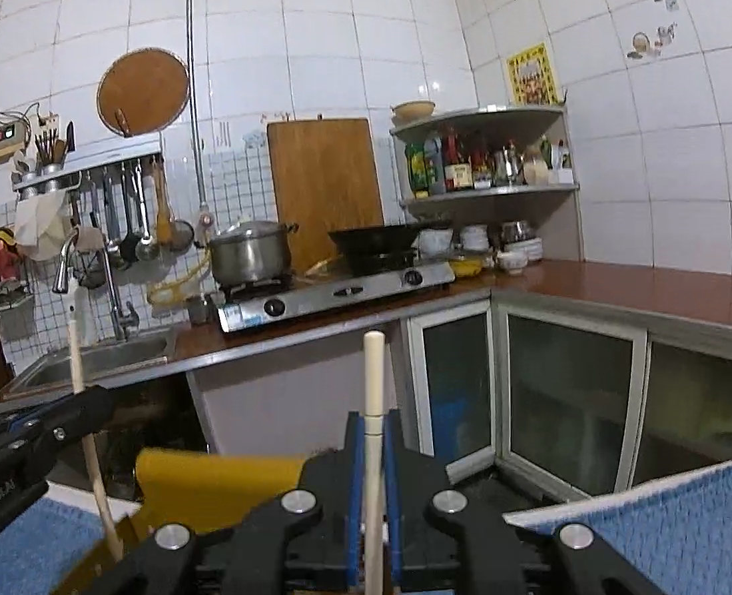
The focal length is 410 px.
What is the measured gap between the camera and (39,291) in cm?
117.4

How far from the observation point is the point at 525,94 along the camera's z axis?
1.58 m

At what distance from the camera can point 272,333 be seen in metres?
1.02

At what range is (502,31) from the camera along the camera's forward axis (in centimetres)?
157.4

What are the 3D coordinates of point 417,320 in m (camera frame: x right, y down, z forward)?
(0.146, 0.063, 1.153)

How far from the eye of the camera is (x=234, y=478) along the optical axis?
15.9 centimetres

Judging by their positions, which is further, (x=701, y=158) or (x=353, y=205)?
(x=353, y=205)

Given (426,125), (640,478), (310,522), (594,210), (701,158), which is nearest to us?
(310,522)

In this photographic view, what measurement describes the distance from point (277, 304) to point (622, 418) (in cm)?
94.6

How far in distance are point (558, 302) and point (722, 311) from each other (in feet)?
1.47

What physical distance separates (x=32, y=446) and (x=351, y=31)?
1.92m

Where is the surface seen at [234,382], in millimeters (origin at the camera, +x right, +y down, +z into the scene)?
(-339, 215, 1001)

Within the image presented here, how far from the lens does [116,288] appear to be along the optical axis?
4.015 ft

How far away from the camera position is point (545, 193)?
5.291 ft

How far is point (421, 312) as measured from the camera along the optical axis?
1152 millimetres

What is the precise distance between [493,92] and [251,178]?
4.001ft

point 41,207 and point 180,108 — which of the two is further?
point 180,108

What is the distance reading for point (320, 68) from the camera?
5.028ft

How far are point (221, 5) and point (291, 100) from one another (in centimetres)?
55.5

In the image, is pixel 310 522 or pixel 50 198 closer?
pixel 310 522

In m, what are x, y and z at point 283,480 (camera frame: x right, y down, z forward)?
(-0.034, 0.075, 0.156)

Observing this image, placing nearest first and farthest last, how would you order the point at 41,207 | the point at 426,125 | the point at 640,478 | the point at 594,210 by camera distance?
the point at 640,478
the point at 41,207
the point at 594,210
the point at 426,125
